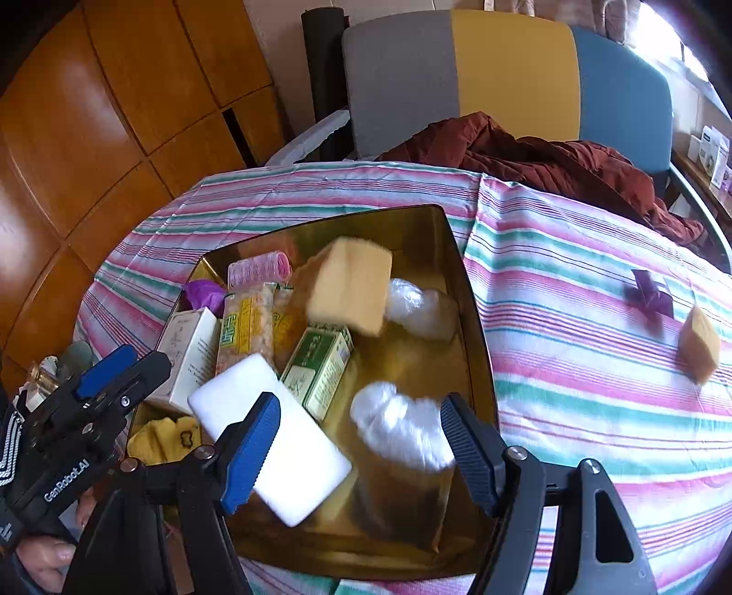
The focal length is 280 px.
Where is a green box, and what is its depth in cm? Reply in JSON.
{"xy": [317, 371], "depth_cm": 18.9}
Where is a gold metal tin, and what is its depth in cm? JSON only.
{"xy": [476, 320], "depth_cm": 16.4}
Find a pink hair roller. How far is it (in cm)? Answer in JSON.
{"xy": [258, 270], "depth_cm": 27.5}
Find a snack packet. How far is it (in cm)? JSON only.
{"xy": [242, 325], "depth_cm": 21.8}
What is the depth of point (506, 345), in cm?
20.4
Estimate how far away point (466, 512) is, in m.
0.141
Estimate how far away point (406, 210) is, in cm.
24.4
